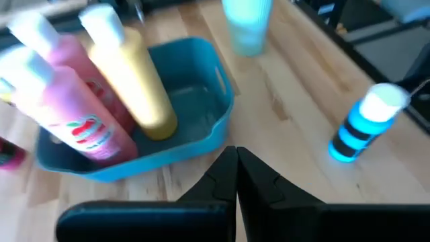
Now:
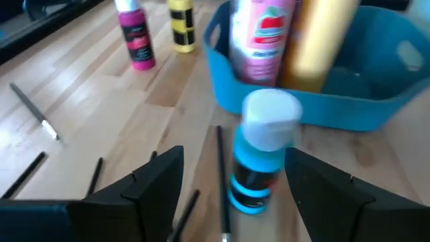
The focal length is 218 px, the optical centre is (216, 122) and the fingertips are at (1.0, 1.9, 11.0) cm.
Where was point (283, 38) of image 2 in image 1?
[105, 125]
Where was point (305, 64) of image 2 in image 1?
[145, 120]
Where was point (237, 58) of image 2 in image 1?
[79, 152]
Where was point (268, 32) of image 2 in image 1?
[84, 134]
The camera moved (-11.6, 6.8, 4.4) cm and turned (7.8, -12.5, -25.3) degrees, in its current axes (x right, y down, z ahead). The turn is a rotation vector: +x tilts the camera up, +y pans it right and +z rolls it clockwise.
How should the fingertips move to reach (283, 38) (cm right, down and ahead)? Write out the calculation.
Same point in image 1: (105, 125)
Lens distortion: small
Without the rotation = (105, 125) rotated by (-7.8, 12.5, 25.3) degrees = (161, 118)
Parallax in x = 161 - 283 = -122 px
Pixels from centre = 161 - 216 = -55 px
Depth = (focal length * move right - pixels from centre * move ahead) / parallax = (218 * (-11.6) - (-55) * 4.4) / (-122) = (-2528.8 - (-242)) / (-122) = -2286.8 / (-122) = 18.7 cm
Right of the camera = (x - centre x) * depth / focal length = (283 - 216) * 18.7 / 218 = 5.7 cm
Down from the camera = (y - centre y) * depth / focal length = (38 - 122) * 18.7 / 218 = -7.2 cm
From the fingertips = (right, down, depth) - fingertips = (5.7, -7.2, 18.7) - (1.0, 1.9, 11.0) = (4.7, -9.1, 7.7) cm
Would closing now pinch that exact spot? no
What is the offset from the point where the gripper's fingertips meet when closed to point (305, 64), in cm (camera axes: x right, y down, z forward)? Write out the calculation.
Same point in image 1: (145, 120)
Lens distortion: small
Without the rotation = (145, 120) rotated by (-7.8, 12.5, 25.3) degrees = (194, 130)
Parallax in x = 194 - 305 = -111 px
Pixels from centre = 194 - 216 = -22 px
Depth = (focal length * move right - pixels from centre * move ahead) / parallax = (218 * (-11.6) - (-22) * 4.4) / (-111) = (-2528.8 - (-96.8)) / (-111) = -2432 / (-111) = 21.9 cm
Right of the camera = (x - centre x) * depth / focal length = (305 - 216) * 21.9 / 218 = 8.9 cm
Down from the camera = (y - centre y) * depth / focal length = (64 - 122) * 21.9 / 218 = -5.8 cm
From the fingertips = (right, down, depth) - fingertips = (8.9, -5.8, 21.9) - (1.0, 1.9, 11.0) = (7.9, -7.7, 10.9) cm
Would closing now pinch that exact spot? no
